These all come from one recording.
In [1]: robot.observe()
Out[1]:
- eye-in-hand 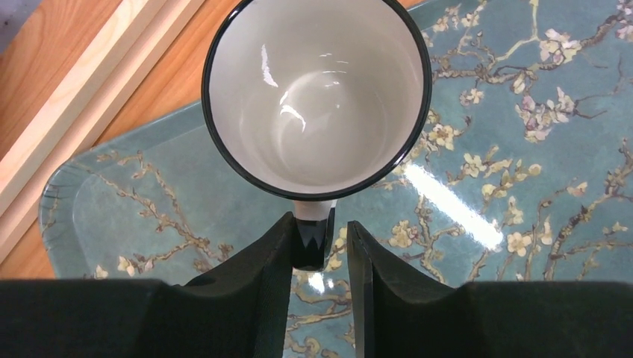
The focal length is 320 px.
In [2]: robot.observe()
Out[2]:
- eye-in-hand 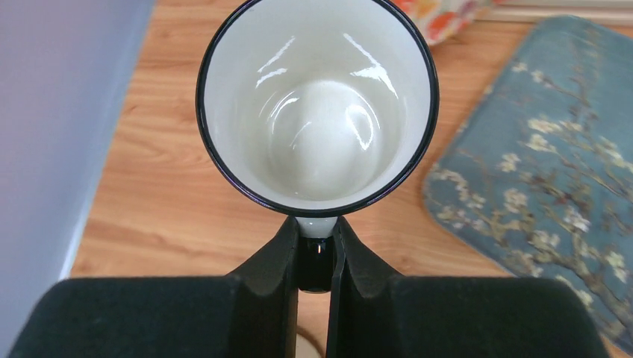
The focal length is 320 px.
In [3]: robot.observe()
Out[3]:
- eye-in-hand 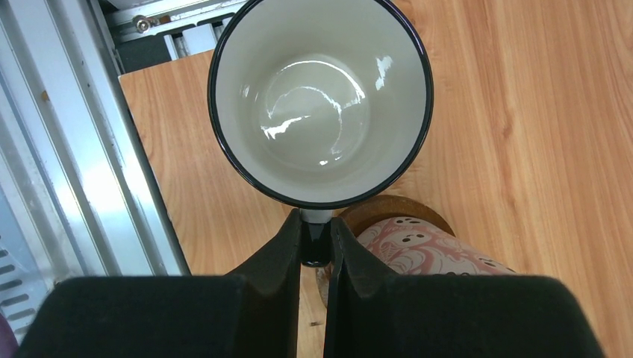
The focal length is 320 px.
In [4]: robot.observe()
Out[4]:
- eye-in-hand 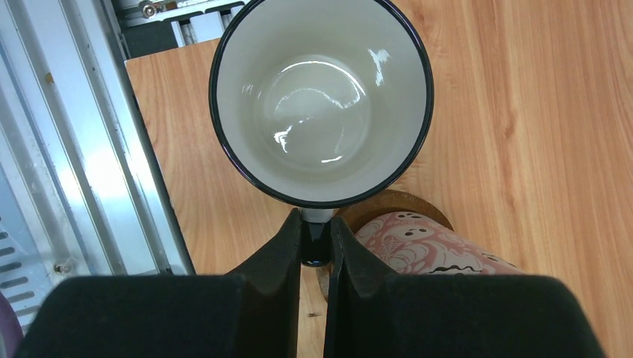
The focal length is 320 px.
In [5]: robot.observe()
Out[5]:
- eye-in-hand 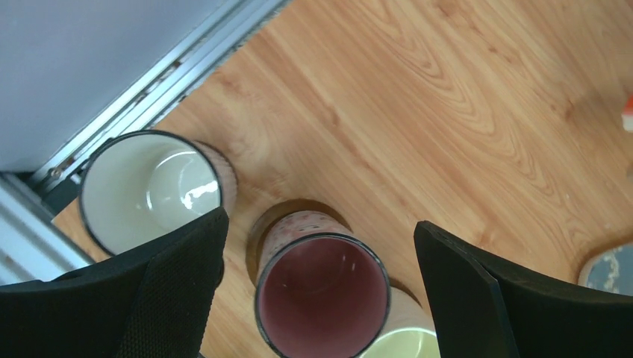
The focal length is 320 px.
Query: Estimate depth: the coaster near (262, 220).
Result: Approx. 31.4 cm.
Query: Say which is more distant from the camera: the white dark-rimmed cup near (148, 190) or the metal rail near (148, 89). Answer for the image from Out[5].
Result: The metal rail.
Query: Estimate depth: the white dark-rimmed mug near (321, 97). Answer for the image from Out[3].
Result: Approx. 14.8 cm.
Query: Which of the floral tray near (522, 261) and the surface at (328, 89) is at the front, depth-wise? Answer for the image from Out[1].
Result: The surface at (328, 89).
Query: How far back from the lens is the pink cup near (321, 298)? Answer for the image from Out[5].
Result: Approx. 29.5 cm.
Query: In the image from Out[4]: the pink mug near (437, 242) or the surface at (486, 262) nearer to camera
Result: The surface at (486, 262).
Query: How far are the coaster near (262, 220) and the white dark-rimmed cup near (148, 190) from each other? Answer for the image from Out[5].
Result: Approx. 10.6 cm.
